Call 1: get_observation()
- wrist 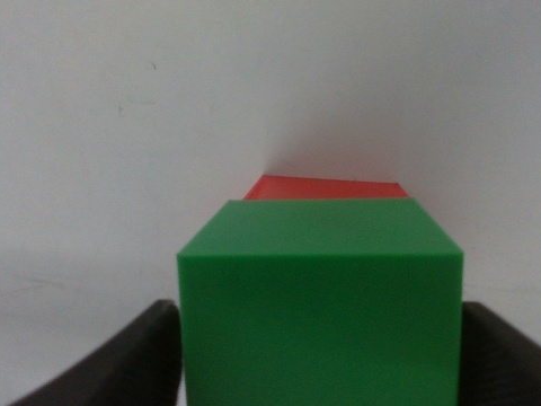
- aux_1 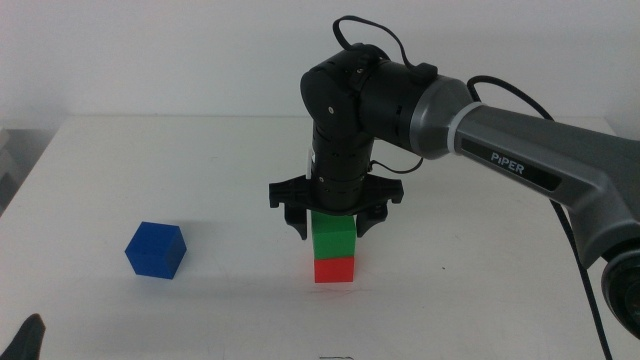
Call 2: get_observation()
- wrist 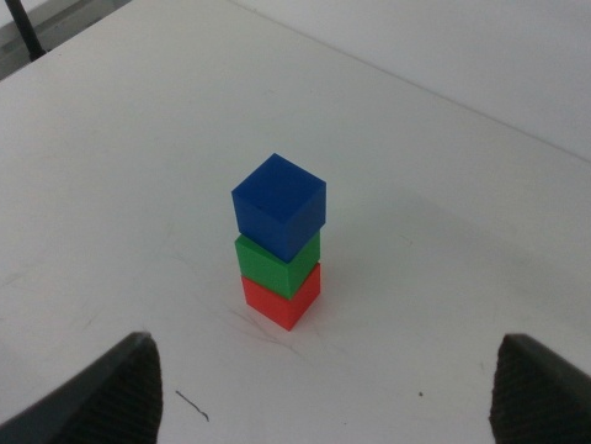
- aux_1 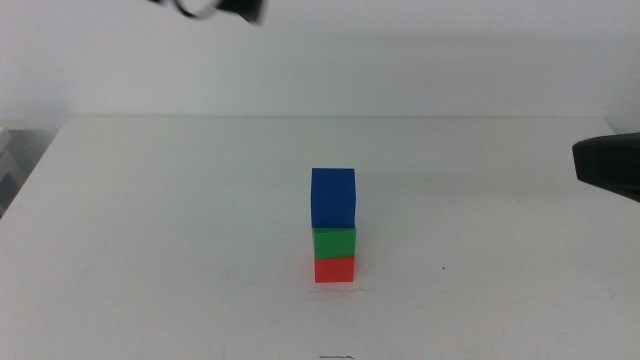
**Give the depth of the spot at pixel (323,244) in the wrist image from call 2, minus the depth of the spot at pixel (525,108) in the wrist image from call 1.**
38.7 cm

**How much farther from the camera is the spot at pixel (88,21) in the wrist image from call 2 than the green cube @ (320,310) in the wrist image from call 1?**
81.0 cm

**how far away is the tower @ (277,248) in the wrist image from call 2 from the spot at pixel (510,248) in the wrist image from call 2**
26.2 cm

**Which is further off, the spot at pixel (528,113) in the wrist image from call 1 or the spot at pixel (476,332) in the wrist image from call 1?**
the spot at pixel (528,113) in the wrist image from call 1

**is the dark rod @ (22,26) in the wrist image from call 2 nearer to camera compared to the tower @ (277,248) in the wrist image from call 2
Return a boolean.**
false

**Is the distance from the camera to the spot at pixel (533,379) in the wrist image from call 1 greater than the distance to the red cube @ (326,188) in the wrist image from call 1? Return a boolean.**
false

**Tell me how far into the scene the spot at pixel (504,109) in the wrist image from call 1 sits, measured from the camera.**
17.1 cm

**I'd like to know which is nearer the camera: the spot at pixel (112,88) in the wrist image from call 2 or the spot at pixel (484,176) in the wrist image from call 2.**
the spot at pixel (484,176) in the wrist image from call 2

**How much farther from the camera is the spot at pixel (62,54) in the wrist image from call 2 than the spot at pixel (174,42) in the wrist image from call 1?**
56.1 cm

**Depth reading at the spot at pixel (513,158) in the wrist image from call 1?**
17.4 cm

